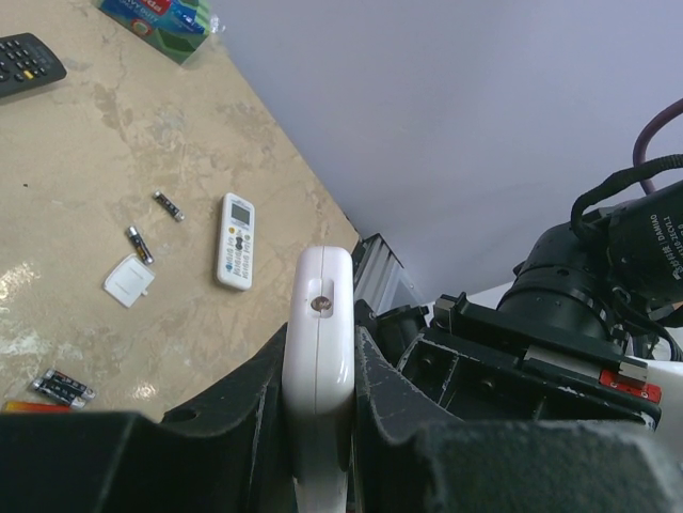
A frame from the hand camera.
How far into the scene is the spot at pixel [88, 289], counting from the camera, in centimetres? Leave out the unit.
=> 38.7
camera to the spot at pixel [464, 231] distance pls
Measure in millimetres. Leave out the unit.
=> 806
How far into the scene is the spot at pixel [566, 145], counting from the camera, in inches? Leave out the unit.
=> 26.4
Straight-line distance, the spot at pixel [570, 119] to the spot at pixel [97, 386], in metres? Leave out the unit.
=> 0.720
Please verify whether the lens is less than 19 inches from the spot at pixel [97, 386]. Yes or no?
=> yes
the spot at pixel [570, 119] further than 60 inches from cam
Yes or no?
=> no
